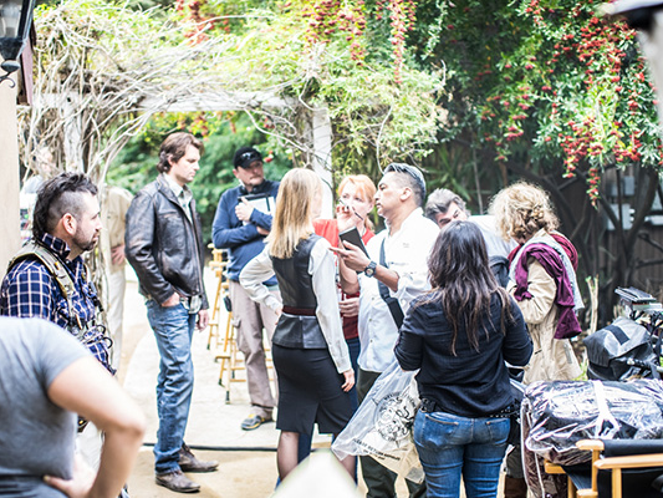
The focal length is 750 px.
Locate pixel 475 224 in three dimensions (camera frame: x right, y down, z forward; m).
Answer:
(0.63, -0.11, 3.31)

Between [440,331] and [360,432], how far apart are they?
0.80 m

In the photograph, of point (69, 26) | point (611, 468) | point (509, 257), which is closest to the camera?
point (611, 468)

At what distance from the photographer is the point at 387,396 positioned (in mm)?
3586

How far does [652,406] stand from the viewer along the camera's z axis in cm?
303

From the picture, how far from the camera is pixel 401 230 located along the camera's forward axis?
415 centimetres

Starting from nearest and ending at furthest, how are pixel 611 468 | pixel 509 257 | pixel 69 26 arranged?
1. pixel 611 468
2. pixel 509 257
3. pixel 69 26

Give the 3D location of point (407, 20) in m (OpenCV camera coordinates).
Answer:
(0.67, -2.02, 6.67)

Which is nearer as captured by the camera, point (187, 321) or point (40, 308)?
point (40, 308)

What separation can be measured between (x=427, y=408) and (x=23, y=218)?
15.5 feet

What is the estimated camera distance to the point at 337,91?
632cm

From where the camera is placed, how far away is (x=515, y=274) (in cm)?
405

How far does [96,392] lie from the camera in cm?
166

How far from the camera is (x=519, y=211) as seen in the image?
4.14 meters

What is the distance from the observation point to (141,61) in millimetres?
6061

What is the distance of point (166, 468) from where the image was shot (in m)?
4.62

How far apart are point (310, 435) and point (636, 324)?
5.73 ft

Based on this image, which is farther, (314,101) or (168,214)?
(314,101)

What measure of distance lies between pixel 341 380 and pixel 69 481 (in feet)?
7.58

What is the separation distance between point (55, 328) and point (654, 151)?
614 cm

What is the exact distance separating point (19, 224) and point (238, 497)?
2.25 meters

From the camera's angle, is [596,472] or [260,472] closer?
[596,472]

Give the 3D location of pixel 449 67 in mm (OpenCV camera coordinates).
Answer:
(1157, -1773, 7396)
